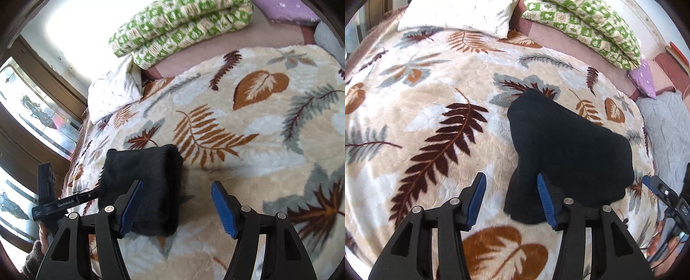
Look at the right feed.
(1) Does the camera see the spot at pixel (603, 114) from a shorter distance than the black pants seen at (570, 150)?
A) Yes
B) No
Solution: B
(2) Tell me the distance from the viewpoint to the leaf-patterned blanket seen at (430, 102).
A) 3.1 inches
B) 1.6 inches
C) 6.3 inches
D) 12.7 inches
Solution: C
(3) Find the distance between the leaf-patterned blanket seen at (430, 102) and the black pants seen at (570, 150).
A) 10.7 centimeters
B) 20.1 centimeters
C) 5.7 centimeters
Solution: B
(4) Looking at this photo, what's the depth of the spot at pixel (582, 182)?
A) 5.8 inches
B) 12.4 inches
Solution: A
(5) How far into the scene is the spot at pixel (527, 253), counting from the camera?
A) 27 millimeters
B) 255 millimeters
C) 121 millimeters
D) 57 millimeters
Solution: C
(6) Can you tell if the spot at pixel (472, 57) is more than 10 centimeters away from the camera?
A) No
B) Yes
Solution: B
